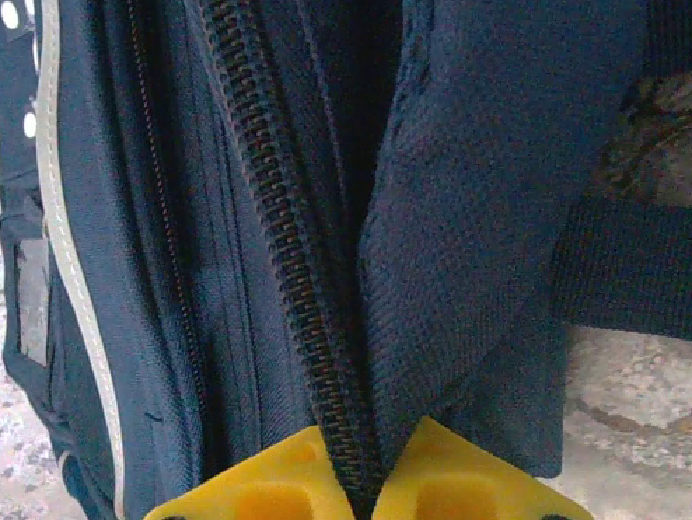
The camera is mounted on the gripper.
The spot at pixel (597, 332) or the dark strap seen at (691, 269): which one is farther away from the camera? The spot at pixel (597, 332)
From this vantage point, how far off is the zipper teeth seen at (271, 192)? Approximately 0.075m
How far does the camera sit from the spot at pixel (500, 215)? Approximately 0.079m
